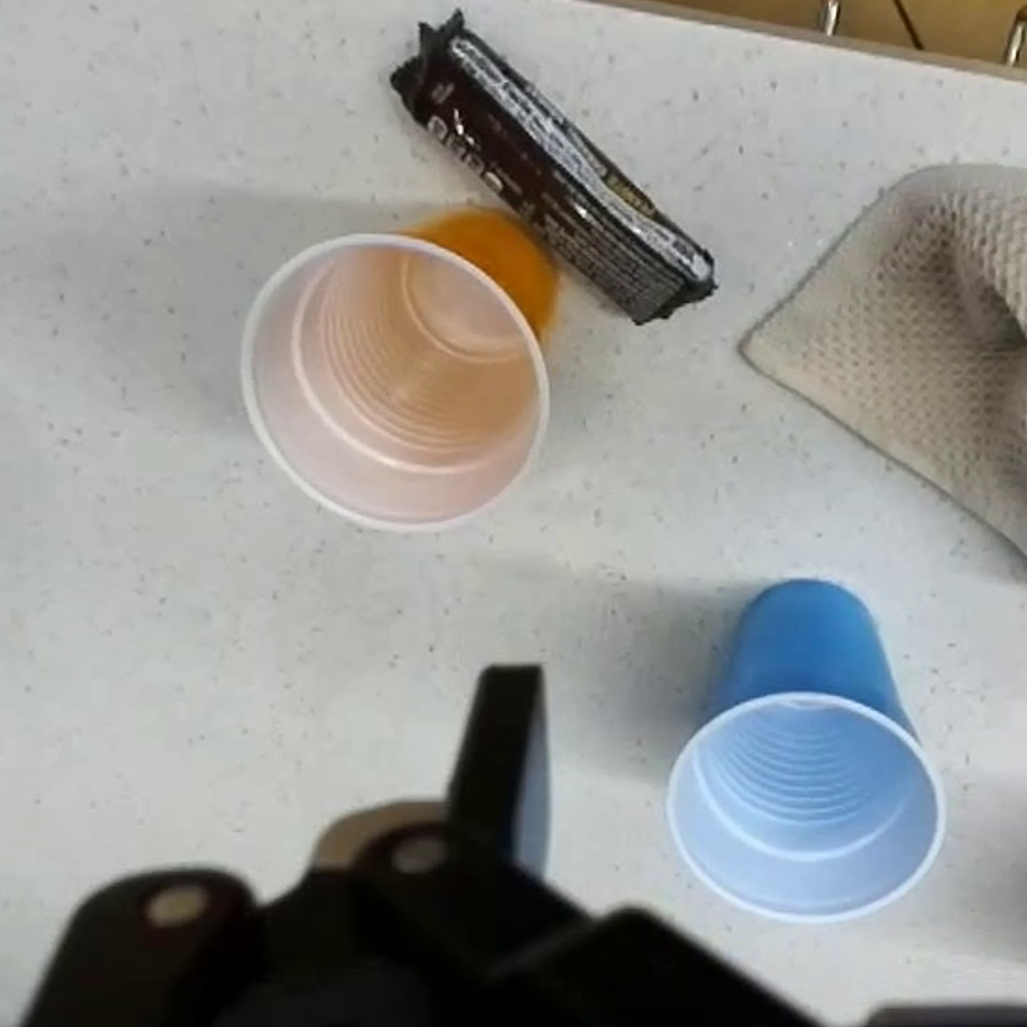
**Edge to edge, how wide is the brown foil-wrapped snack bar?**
Roughly 3.4 centimeters.

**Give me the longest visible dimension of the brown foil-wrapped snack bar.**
Roughly 12.1 centimeters.

